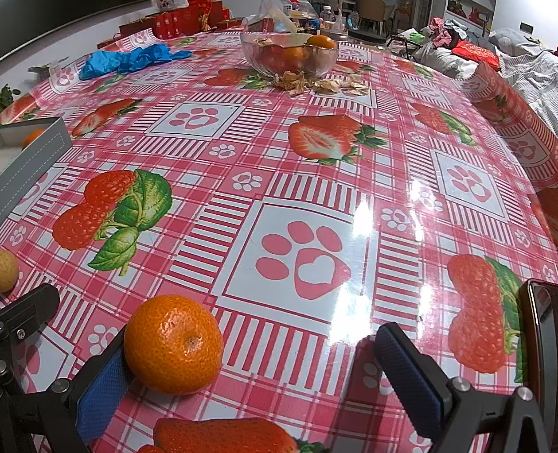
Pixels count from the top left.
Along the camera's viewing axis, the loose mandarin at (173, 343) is 7.7 centimeters out.
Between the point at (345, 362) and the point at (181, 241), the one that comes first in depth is the point at (345, 362).
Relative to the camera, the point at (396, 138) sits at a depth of 22.4 centimeters.
